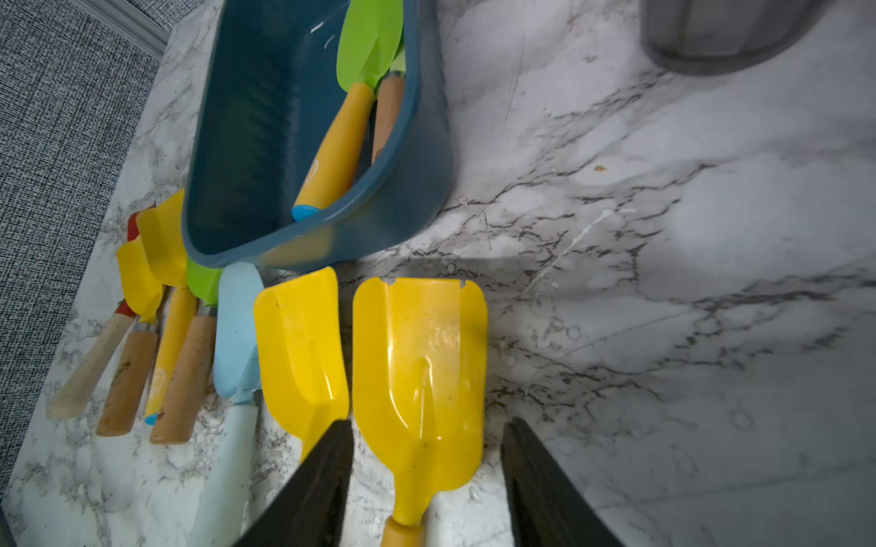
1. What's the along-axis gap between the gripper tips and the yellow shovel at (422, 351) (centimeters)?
The yellow shovel at (422, 351): 4.7 centimeters.
